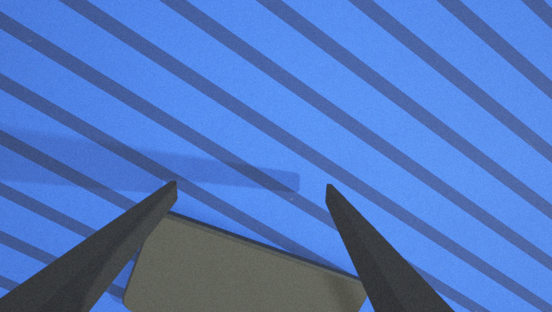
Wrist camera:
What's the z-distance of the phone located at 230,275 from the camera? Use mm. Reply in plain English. Roughly 182 millimetres from the viewpoint.
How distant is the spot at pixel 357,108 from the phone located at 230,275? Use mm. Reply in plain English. 137 millimetres or so.
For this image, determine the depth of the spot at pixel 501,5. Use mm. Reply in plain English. Maybe 165 millimetres.
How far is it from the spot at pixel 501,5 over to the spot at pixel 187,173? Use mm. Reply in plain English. Best guess: 216 millimetres.
